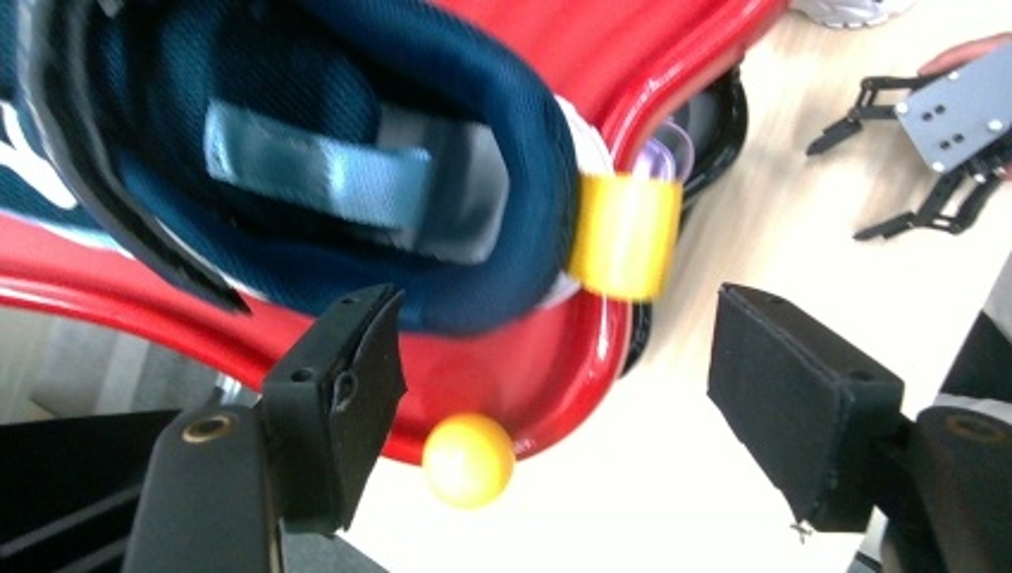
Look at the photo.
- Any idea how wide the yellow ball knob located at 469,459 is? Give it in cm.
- 3.0 cm.
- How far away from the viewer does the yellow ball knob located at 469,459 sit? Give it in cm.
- 16.4 cm.
